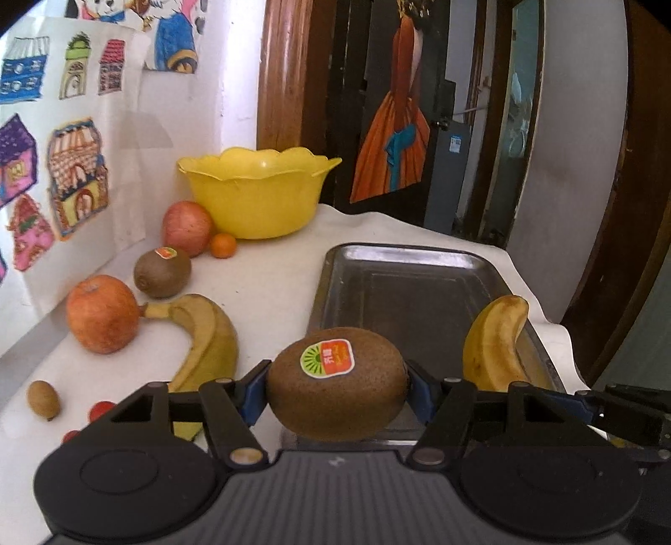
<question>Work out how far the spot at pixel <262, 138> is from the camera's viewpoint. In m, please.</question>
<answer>Approximately 0.467 meters.</answer>
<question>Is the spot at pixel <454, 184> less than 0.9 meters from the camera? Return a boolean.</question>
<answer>False</answer>
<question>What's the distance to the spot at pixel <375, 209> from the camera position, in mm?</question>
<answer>Approximately 1004 millimeters.</answer>
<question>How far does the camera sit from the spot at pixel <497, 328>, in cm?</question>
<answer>Approximately 17.5 centimeters.</answer>
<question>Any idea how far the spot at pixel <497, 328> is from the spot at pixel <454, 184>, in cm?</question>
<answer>Approximately 182.1 centimeters.</answer>
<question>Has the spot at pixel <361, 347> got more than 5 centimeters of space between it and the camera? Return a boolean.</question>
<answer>True</answer>
